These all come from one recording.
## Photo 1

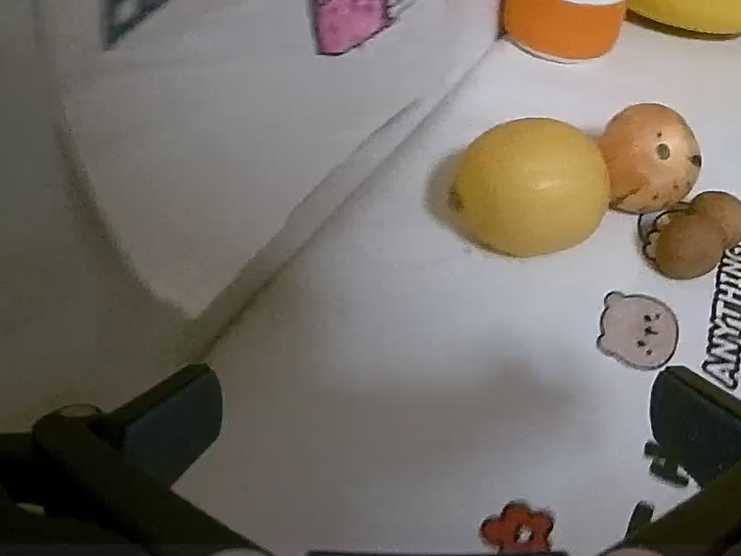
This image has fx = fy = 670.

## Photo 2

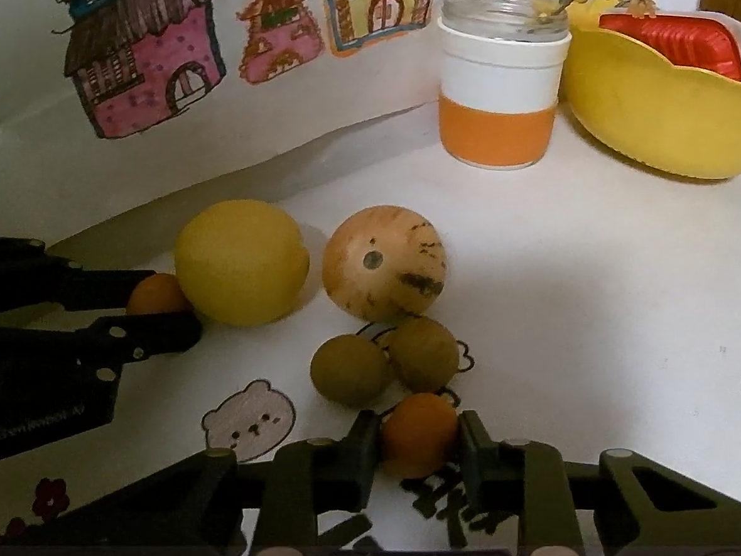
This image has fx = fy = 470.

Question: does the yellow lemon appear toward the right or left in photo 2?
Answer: left

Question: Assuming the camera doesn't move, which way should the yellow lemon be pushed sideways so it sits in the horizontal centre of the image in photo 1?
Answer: left

